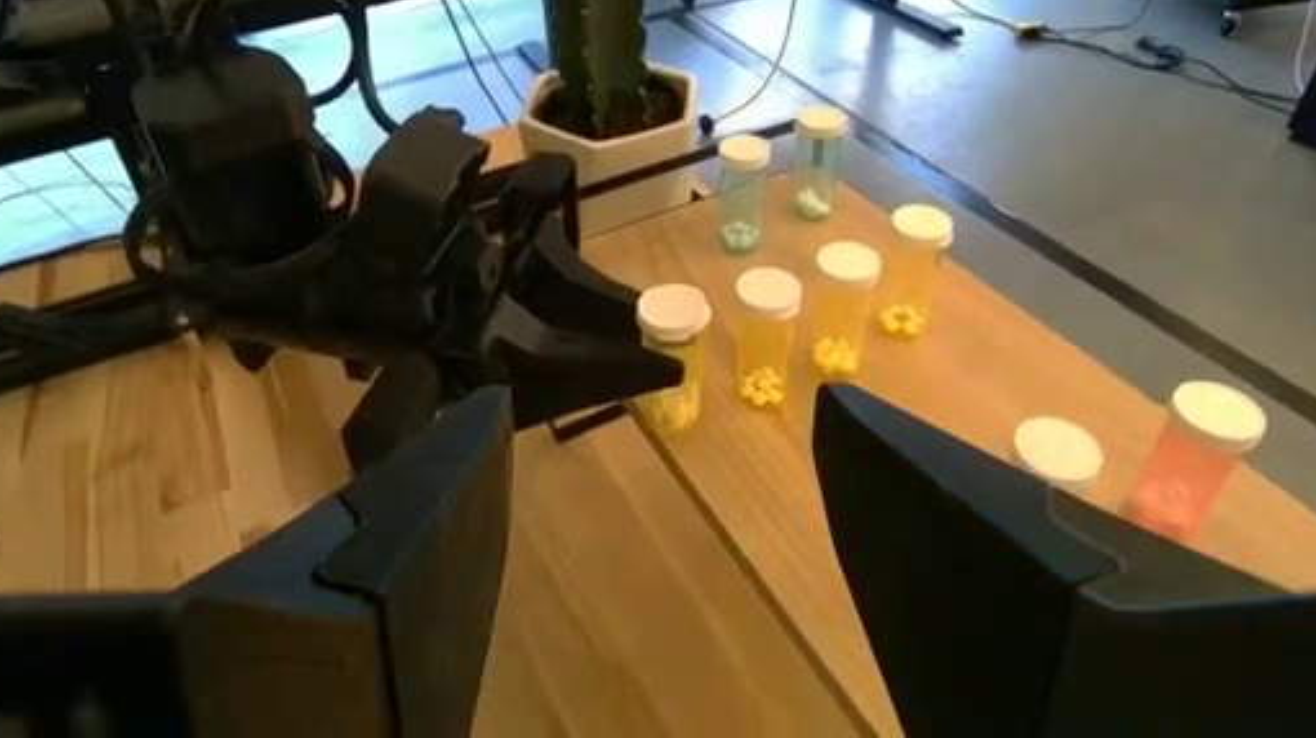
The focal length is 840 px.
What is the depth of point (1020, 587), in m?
0.064
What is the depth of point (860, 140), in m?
2.440
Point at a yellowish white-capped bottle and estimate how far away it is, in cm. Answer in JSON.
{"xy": [922, 225], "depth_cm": 37.2}
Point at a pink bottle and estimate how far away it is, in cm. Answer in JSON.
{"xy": [1214, 416], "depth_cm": 27.2}
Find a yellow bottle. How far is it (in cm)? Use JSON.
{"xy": [674, 313], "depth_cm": 34.4}
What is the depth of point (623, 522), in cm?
50.1
